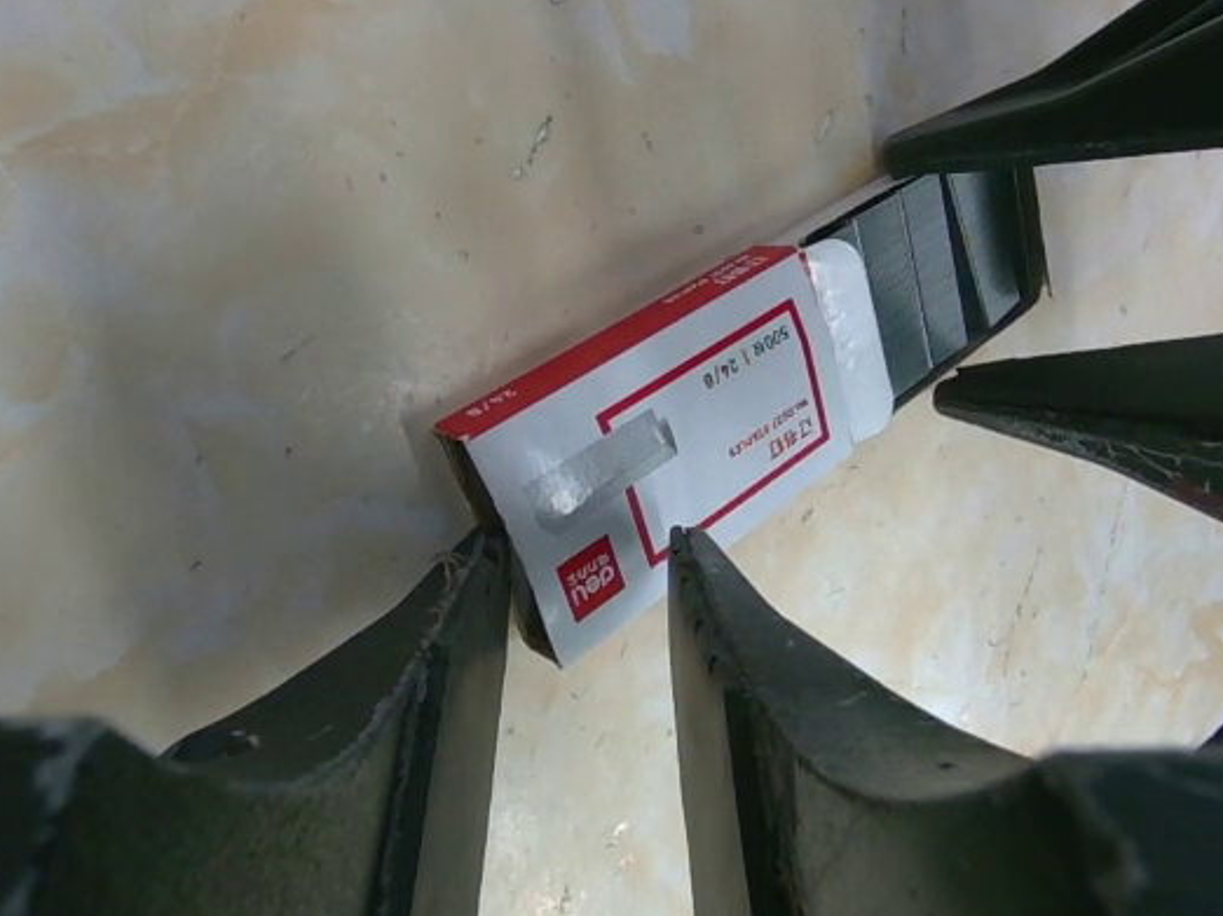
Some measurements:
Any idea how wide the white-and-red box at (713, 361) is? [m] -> 0.039 m
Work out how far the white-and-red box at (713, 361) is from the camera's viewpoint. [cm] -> 15.7 cm
